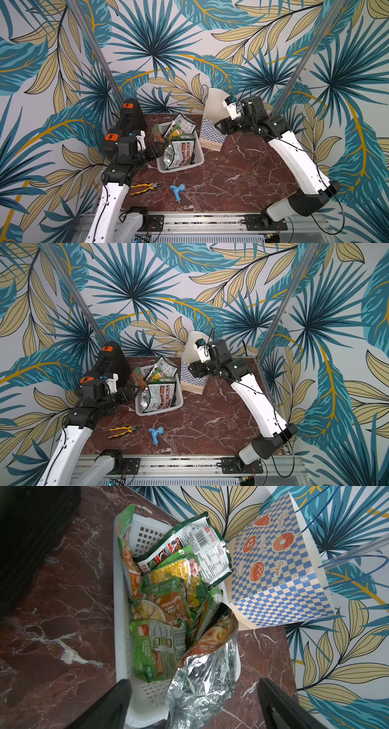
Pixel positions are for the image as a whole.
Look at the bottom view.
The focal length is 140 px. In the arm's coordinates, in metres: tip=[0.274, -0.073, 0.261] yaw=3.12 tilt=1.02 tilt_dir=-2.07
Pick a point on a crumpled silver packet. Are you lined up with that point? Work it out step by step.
Crumpled silver packet: at (202, 679)
Where the gripper would land if it went straight down: (121, 672)
Offset right in the picture ≈ 0.048 m
Offset up in the picture ≈ -0.002 m
Picture right, in the arm's axes = (cos(yaw), sin(yaw)) = (cos(3.12), sin(3.12)) = (-1.000, 0.022)
Picture up, in the arm's axes = (-sin(yaw), cos(yaw)) = (-0.022, -1.000)
Move = offset right * picture right + offset up * picture up = 0.048 * (-1.000, 0.022) + (-0.002) * (-0.022, -1.000) = (-0.048, 0.003) m
Goal = tip + move = (0.274, -0.073) + (-0.048, 0.003) = (0.226, -0.070) m
Length of the move = sqrt((-0.048)^2 + 0.003^2) = 0.048 m
Lined up (within 0.02 m)? 0.048 >= 0.02, so no
